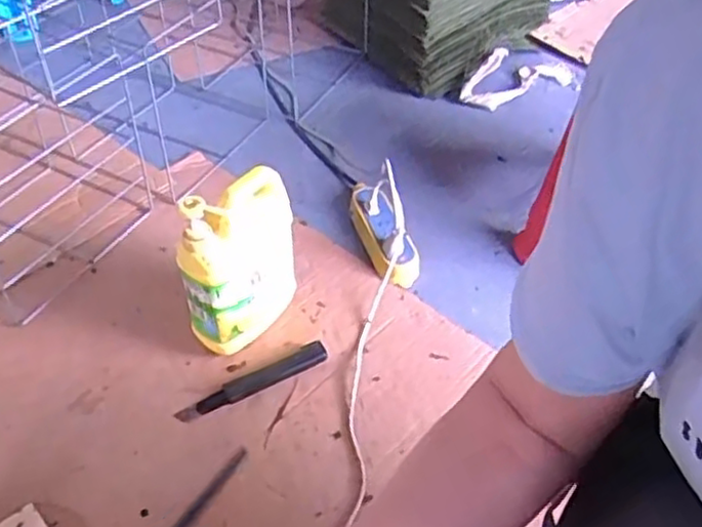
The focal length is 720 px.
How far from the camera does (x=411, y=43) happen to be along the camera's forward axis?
1.405 metres

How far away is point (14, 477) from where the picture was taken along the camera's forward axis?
789 millimetres

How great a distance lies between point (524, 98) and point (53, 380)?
92.9 centimetres

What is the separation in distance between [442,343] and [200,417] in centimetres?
31.7

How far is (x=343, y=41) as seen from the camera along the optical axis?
4.648ft

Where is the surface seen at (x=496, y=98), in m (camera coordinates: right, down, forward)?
(0.268, -0.302, 1.321)

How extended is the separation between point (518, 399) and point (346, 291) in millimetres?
547

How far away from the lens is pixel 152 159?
115.5 centimetres

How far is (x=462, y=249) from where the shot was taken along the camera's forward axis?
1.055 meters

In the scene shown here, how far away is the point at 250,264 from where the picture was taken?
2.719ft

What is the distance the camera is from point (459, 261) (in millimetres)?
1036

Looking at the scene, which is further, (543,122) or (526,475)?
(543,122)

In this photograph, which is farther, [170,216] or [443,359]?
[170,216]

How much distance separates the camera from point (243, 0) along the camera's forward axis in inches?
57.10

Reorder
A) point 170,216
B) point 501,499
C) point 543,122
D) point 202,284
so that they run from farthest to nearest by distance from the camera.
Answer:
point 543,122 → point 170,216 → point 202,284 → point 501,499

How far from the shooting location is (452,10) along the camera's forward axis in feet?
4.094

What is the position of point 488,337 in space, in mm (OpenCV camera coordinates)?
(180, 97, 942)

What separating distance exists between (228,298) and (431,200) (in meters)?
0.430

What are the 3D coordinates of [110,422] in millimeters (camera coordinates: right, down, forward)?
(-282, 187, 841)

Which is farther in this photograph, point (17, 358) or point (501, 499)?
point (17, 358)

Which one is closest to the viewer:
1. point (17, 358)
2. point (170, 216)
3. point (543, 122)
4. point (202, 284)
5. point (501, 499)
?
point (501, 499)

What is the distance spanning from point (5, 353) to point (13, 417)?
10.3 centimetres

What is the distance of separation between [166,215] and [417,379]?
45.1 centimetres
